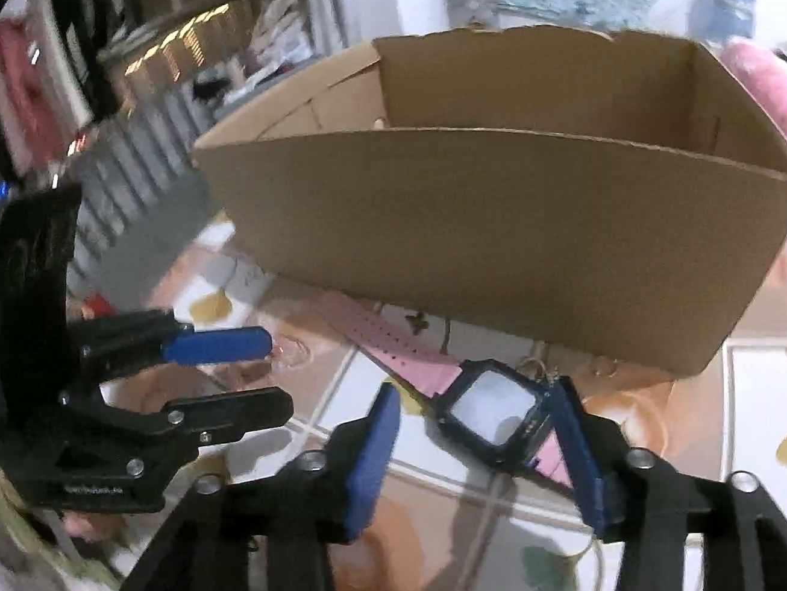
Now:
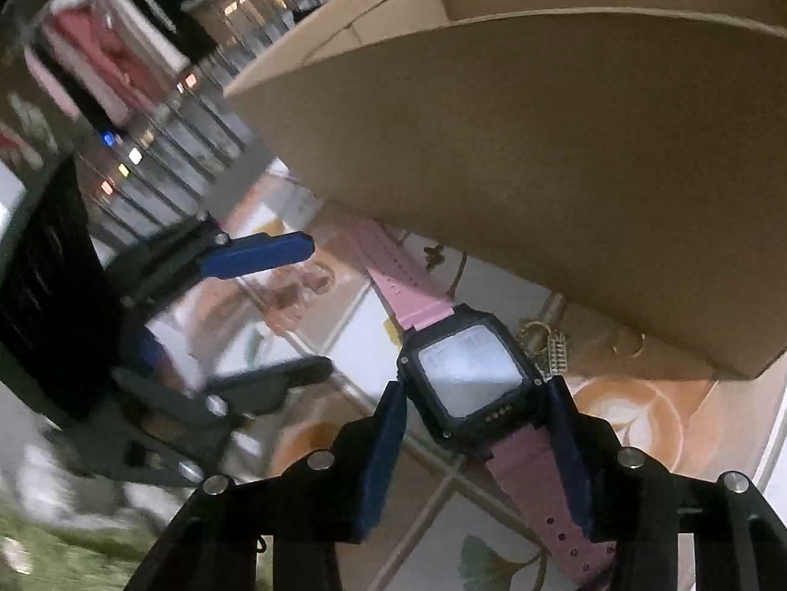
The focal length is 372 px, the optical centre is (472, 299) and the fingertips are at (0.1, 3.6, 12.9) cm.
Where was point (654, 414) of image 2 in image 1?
[639, 414]
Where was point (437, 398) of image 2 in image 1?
[478, 436]
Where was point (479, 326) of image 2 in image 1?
[487, 372]
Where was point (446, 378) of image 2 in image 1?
[480, 421]
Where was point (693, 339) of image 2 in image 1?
[651, 356]
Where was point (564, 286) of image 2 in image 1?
[542, 334]
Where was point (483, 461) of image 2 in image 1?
[526, 477]
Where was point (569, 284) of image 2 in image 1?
[545, 332]
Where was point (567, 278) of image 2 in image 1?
[543, 328]
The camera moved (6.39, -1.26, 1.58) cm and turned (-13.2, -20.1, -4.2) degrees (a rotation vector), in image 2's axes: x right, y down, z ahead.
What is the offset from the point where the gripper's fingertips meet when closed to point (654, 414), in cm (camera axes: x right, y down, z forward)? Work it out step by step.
In image 1: (639, 414)
Lens distortion: large, but it mostly cancels out here
Without the rotation = (639, 414) rotated by (13.2, 20.1, 4.2) degrees = (809, 361)
Parallax in x = 809 - 654 = 155 px
Pixels from centre = 809 - 472 = 337 px
Depth = (focal length * move right - pixels from centre * move ahead) / parallax = (372 * 6.39 - 337 * 1.58) / 155 = (2377.08 - 532.46) / 155 = 1844.62 / 155 = 11.9 cm
Right of the camera ~ 6.6 cm
Down from the camera ~ 4.2 cm
From the fingertips = (right, down, depth) - fingertips = (6.6, 4.2, 11.9) - (0.1, 3.6, 12.9) = (6.5, 0.6, -1.0) cm
Between the fingers? no
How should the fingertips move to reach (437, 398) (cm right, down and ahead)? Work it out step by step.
In image 1: (478, 436)
Lens distortion: small
Without the rotation = (478, 436) rotated by (13.2, 20.1, 4.2) degrees = (604, 355)
Parallax in x = 604 - 437 = 167 px
Pixels from centre = 604 - 472 = 132 px
Depth = (focal length * move right - pixels from centre * move ahead) / parallax = (372 * 6.39 - 132 * 1.58) / 167 = (2377.08 - 208.56) / 167 = 2168.52 / 167 = 13.0 cm
Right of the camera = (x - centre x) * depth / focal length = (437 - 472) * 13.0 / 372 = -1.2 cm
Down from the camera = (y - centre y) * depth / focal length = (398 - 299) * 13.0 / 372 = 3.5 cm
From the fingertips = (right, down, depth) - fingertips = (-1.2, 3.5, 13.0) - (0.1, 3.6, 12.9) = (-1.3, -0.1, 0.1) cm
Between the fingers? yes
